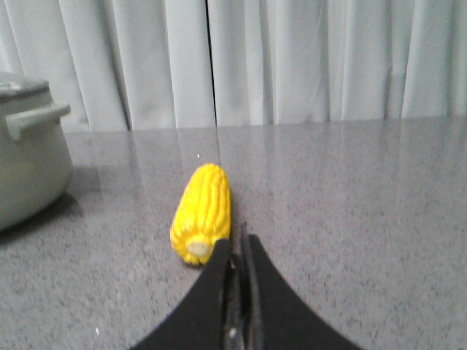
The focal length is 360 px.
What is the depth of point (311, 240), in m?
0.336
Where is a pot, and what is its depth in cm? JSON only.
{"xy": [34, 154], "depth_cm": 38.1}
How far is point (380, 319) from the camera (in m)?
0.240
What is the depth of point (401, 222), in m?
0.357
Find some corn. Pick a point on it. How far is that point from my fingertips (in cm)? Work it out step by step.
Where the fingertips would meet: at (240, 265), depth ≈ 11.7 cm
Corn: at (203, 214), depth ≈ 30.4 cm
Forward = object depth − fingertip depth = 30.4 − 11.7 = 18.7 cm
Right of the fingertips ≈ -2.7 cm
Down from the fingertips ≈ 0.9 cm
Total distance = √(forward² + right² + down²) = √(18.7² + (-2.7)² + 0.9²) = 18.9 cm
